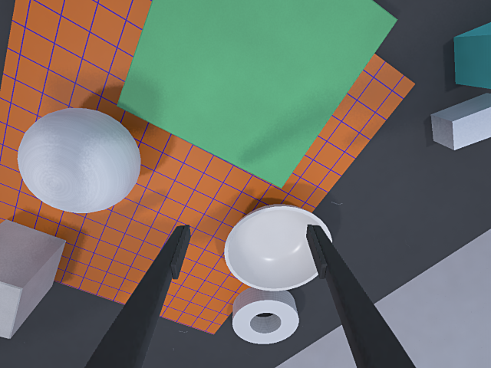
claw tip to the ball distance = 9.8 cm.
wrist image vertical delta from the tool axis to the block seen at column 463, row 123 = Up: 4.0 cm.
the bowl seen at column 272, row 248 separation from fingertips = 11.6 cm.
